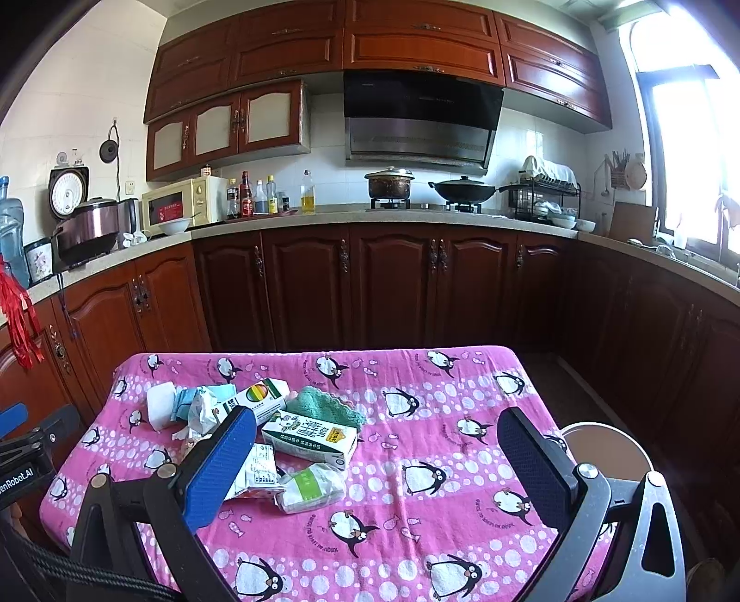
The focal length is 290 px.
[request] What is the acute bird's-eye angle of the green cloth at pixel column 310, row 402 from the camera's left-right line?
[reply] 19 deg
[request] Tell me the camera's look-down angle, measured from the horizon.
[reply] 19 deg
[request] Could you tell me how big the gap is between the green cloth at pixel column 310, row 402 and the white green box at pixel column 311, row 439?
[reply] 0.4 inches
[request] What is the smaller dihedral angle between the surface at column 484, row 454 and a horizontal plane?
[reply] 0 deg
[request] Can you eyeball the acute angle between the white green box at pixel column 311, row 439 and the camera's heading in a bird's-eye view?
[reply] 75 deg
